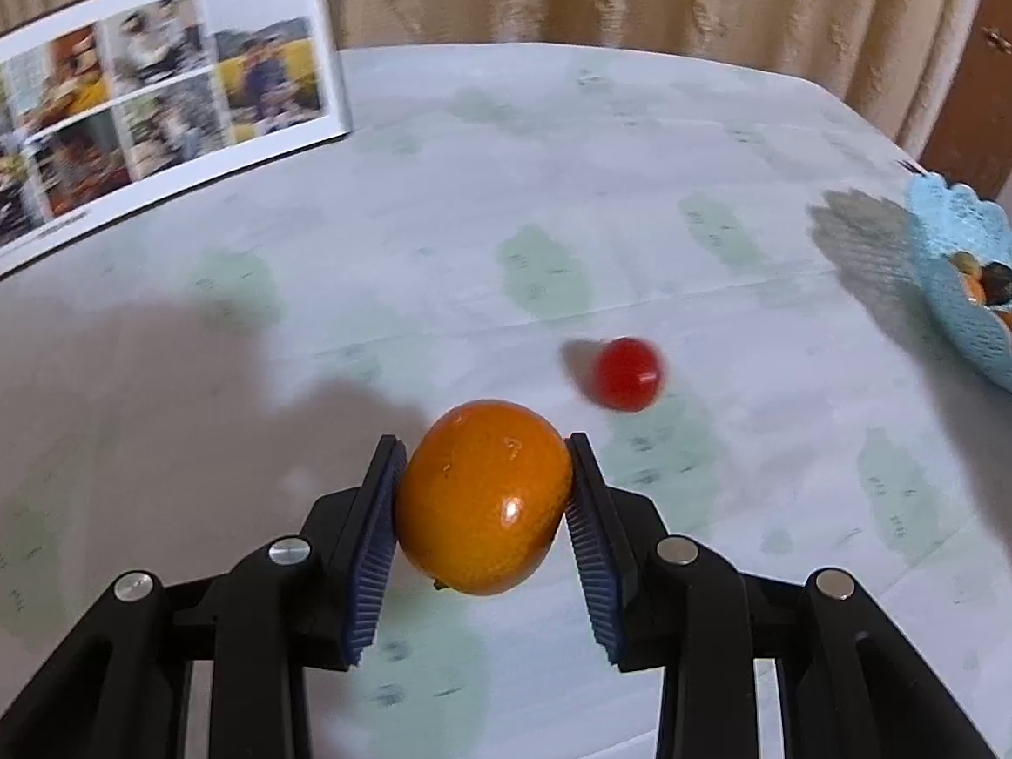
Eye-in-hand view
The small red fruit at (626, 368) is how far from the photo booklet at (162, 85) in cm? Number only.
30
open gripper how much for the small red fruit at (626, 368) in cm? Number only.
3
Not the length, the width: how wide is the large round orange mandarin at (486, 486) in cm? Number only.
3
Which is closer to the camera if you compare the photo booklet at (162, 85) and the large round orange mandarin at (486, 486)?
large round orange mandarin
